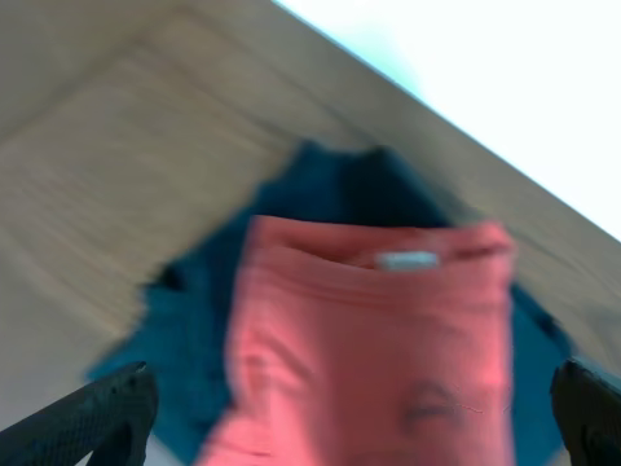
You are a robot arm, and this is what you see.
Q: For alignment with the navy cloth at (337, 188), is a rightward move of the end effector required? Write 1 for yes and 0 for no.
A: 0
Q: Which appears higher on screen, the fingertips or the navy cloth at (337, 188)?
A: the navy cloth at (337, 188)
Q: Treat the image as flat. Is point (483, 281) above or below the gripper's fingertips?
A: above
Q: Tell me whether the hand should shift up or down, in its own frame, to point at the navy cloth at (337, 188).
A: down
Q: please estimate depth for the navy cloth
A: 39.7 cm
